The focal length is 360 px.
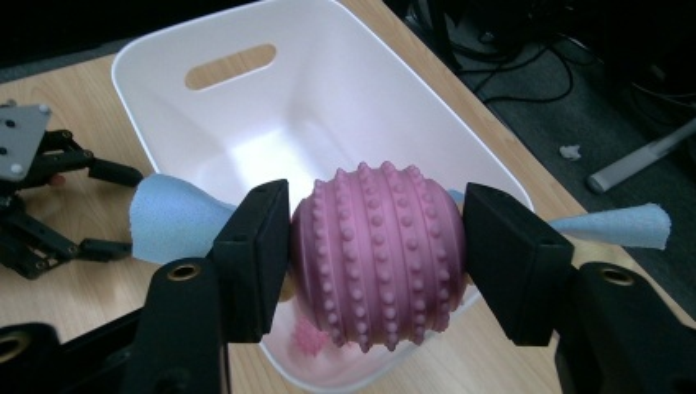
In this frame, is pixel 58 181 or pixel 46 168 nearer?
pixel 46 168

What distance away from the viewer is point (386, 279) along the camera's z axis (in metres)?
0.080

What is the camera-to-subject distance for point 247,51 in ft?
1.466

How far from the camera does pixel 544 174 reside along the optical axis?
0.421 m

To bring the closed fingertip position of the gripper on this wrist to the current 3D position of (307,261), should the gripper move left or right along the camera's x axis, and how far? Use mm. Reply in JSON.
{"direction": "left", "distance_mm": 18}

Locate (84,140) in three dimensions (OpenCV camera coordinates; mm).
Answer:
(-269, -58, 363)

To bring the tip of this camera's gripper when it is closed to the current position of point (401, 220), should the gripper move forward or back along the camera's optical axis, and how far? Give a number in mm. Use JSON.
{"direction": "back", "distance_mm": 28}

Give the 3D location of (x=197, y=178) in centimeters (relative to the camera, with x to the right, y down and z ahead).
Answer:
(-14.5, -1.8, 34.6)

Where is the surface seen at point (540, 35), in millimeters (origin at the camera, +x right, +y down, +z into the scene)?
(841, -702, 1539)

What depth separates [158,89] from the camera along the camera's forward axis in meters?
0.272

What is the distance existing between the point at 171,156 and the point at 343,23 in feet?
0.586

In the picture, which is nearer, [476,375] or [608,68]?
[476,375]

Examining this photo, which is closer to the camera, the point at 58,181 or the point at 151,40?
the point at 151,40

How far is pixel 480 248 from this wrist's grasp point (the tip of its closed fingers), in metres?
0.035

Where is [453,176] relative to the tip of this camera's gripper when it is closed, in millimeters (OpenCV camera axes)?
(71, -22, 155)

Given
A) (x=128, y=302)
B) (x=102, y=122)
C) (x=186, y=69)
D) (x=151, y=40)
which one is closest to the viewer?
(x=151, y=40)

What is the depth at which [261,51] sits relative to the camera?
45.0 cm

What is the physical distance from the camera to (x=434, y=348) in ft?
1.021

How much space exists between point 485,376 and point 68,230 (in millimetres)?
391

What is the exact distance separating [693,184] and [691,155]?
145mm

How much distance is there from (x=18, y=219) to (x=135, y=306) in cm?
10.4

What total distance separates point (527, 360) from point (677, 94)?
1.798 metres

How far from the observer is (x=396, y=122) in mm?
297

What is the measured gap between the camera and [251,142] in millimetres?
379

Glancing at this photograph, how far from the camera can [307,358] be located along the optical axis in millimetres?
291

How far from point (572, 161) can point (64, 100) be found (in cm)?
146.7

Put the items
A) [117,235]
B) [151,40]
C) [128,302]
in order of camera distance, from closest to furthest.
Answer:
[151,40]
[128,302]
[117,235]
